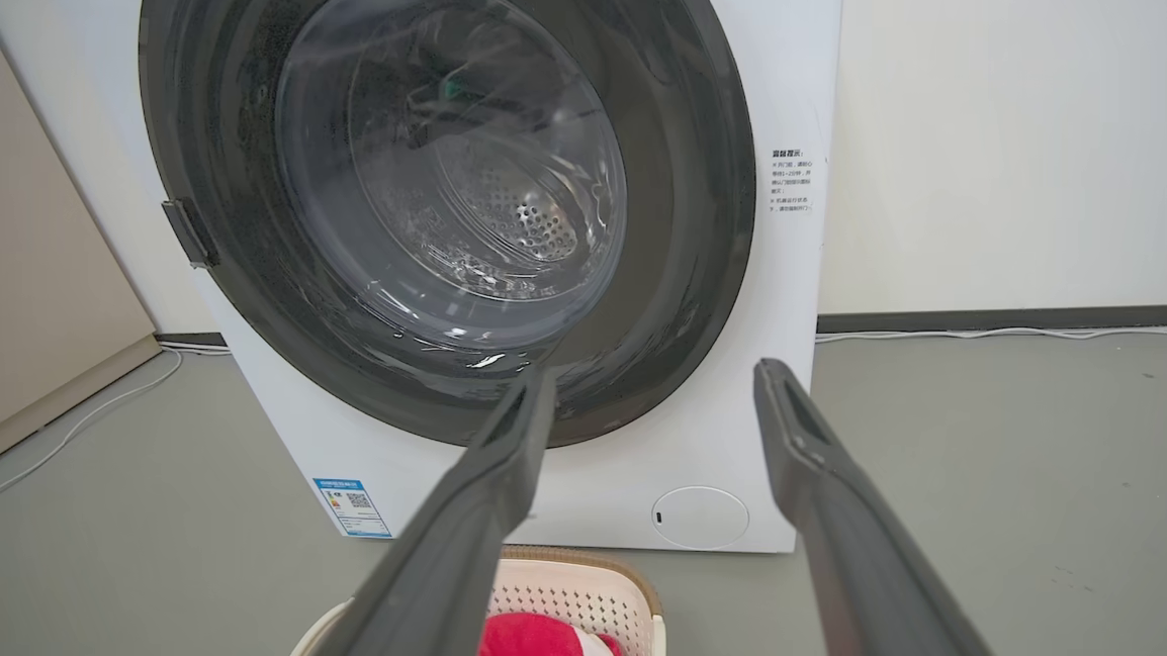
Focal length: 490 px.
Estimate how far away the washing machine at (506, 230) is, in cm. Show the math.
Real span: about 55.8 cm
Endpoints: (171, 221), (821, 240)
Span in pixels = sqrt((821 - 171)^2 + (240 - 221)^2) = 650 px
Distance from the camera = focal length * real span / span in pixels = 490 * 55.8 / 650 = 42.1 cm
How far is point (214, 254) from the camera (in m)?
0.441
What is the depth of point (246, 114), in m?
0.393
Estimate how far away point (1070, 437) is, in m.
0.756
